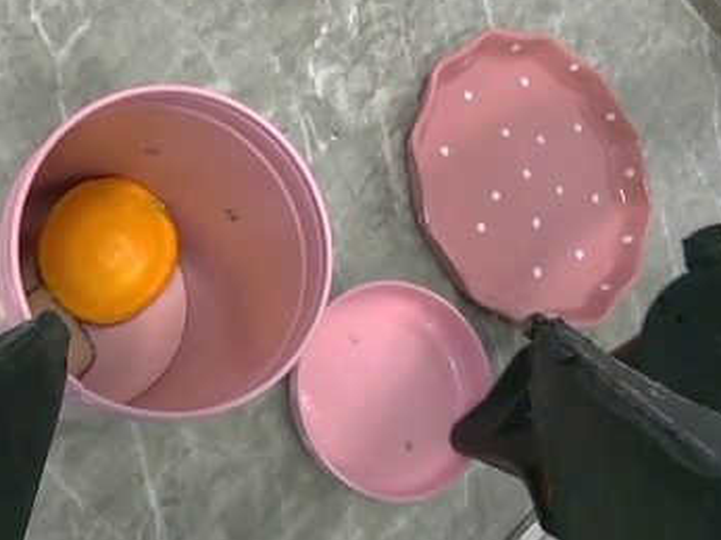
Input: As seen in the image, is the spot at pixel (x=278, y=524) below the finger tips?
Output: yes
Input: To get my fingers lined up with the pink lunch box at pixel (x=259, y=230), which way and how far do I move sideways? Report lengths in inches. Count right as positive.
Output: -0.9
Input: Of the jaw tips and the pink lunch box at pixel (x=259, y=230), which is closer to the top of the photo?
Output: the pink lunch box at pixel (x=259, y=230)
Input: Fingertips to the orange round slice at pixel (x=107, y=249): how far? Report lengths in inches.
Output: 8.1
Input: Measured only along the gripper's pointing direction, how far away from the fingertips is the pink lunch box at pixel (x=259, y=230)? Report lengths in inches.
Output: 4.7
